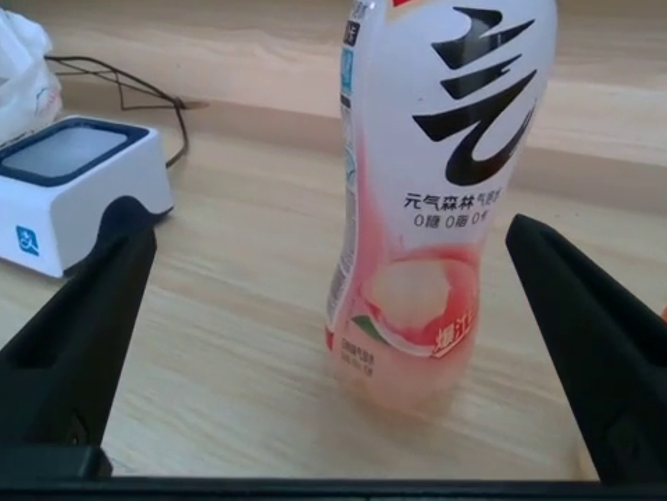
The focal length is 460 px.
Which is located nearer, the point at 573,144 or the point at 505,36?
the point at 505,36

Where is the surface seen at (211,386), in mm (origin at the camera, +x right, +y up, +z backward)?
(-61, -68, -222)

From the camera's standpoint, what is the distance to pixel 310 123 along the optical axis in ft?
1.932

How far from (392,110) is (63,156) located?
261 millimetres

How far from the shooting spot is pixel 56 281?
0.282 metres

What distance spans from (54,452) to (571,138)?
559mm

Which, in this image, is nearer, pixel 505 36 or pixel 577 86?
pixel 505 36

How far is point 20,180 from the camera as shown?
10.52 inches

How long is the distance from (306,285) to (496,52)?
0.195m

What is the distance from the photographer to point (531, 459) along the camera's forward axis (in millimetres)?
197

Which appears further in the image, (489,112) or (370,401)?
(370,401)

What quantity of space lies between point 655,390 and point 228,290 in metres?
0.242

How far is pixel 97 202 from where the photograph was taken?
0.287 m

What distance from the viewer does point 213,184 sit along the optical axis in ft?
1.381

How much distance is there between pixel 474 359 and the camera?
9.60 inches

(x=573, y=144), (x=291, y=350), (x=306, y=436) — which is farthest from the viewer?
(x=573, y=144)

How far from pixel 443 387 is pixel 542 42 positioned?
0.463ft

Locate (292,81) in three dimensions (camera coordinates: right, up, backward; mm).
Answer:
(-56, 230, -614)

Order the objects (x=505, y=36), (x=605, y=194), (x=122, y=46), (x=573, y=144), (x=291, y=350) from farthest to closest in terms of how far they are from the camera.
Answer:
(x=122, y=46)
(x=573, y=144)
(x=605, y=194)
(x=291, y=350)
(x=505, y=36)

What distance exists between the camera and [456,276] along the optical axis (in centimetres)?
17.2

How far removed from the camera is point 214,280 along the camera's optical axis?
29.4cm

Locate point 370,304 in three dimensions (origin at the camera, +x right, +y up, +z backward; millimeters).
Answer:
(14, -21, -180)

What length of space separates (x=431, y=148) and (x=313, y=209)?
0.252 meters
